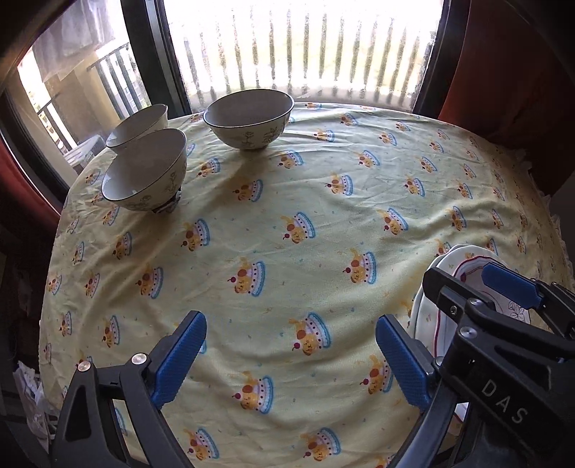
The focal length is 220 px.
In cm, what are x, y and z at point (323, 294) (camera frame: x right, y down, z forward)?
(3.3, 4.2, 20.9)

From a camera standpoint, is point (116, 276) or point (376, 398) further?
point (116, 276)

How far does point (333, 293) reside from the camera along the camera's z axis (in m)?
0.210

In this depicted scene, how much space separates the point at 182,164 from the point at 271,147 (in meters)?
0.142

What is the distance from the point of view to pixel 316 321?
0.647 feet

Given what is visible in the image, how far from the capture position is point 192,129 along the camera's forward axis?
33.2 cm

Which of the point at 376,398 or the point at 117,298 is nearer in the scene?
the point at 376,398

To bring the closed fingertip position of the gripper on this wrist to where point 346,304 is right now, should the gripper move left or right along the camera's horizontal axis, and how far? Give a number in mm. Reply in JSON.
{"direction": "right", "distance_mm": 55}

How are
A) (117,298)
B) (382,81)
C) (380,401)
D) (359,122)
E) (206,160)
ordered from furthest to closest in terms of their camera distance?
(382,81) > (359,122) > (206,160) > (117,298) > (380,401)

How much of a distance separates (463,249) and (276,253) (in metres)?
0.206

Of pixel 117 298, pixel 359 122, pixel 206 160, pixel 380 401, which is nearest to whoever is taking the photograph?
pixel 380 401

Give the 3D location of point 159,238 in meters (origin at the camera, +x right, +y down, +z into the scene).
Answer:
(-0.160, -0.015, 0.237)

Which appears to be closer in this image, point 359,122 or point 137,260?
point 137,260

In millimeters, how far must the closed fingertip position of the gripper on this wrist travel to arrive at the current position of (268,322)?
77

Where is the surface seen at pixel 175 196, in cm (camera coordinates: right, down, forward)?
(-15.4, -7.4, 26.3)

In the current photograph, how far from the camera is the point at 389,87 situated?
4.930ft

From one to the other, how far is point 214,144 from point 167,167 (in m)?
0.100

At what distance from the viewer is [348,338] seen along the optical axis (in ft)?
0.618

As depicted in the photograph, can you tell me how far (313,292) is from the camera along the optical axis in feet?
0.690

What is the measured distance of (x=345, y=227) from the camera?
24.2 centimetres

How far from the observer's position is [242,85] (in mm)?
1543

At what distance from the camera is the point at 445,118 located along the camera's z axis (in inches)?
15.91

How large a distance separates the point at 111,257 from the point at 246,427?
25.9cm

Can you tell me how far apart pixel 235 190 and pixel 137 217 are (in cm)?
14.7

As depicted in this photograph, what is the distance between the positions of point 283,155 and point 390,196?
0.521ft

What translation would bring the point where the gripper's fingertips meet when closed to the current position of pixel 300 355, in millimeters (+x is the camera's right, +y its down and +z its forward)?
(10, 59, 53)

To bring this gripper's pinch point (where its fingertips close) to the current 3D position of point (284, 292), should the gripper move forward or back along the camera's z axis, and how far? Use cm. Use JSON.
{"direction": "forward", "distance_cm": 8.0}
